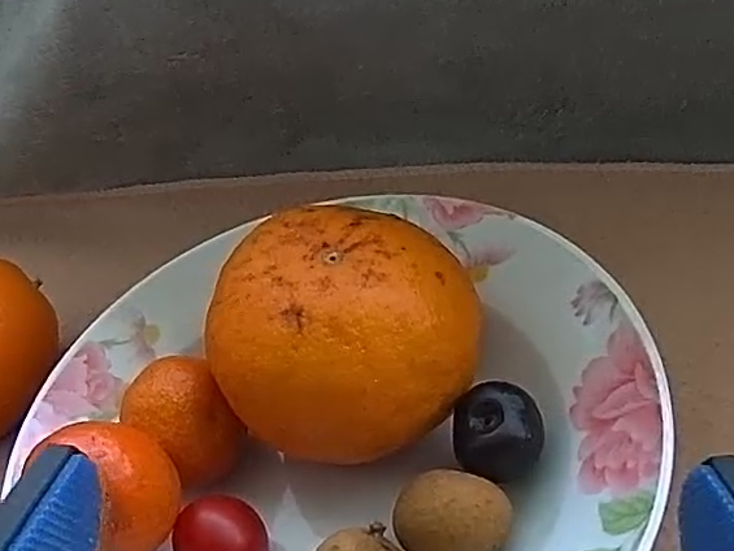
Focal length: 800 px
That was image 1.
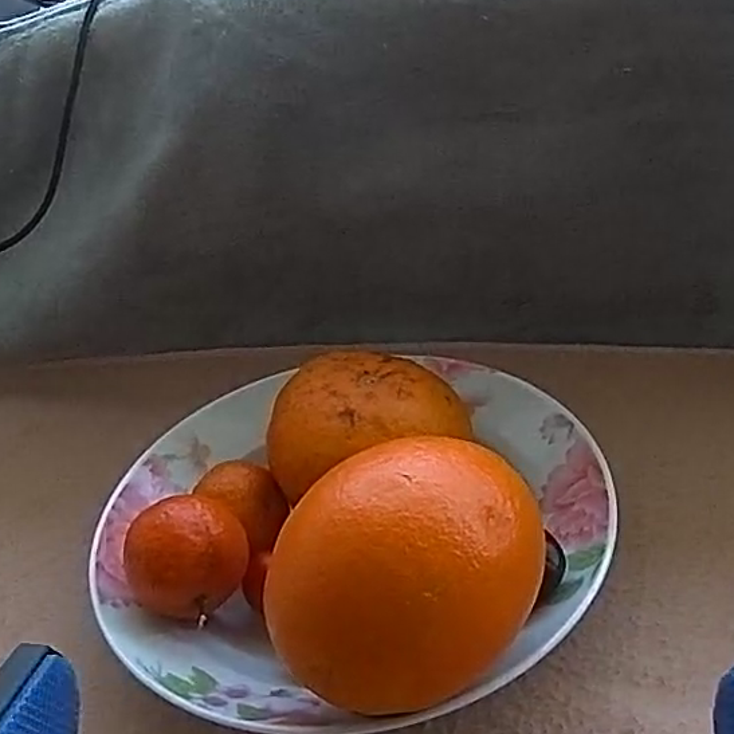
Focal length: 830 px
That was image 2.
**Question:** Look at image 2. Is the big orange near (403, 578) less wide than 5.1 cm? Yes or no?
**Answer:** no

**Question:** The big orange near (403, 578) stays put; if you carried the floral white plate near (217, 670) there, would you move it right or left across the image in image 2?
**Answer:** right

